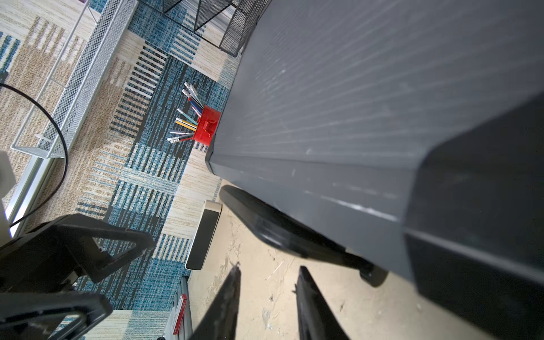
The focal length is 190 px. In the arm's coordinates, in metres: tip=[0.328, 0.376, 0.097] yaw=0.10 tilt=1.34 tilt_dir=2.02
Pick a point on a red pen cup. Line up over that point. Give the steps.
Red pen cup: at (208, 122)
Spot straight below the gripper: (373, 295)
Error right in the picture ≈ -0.230 m
Error up in the picture ≈ 0.347 m
Picture right, in the arm's axes = (cos(yaw), sin(yaw)) = (cos(0.10), sin(0.10)) = (0.995, 0.100)
Picture up, in the arm's axes = (-sin(yaw), cos(yaw)) = (-0.100, 0.995)
Move = error right · picture right + error up · picture up = -0.230 · (0.995, 0.100) + 0.347 · (-0.100, 0.995) = (-0.264, 0.322) m
Goal = tip + move = (0.328, 0.376) + (-0.264, 0.322) = (0.064, 0.698) m
Length of the move = √((-0.264)² + 0.322²) = 0.416 m
Lined up before moving (within 0.02 m)? 0.416 ≥ 0.02, so no
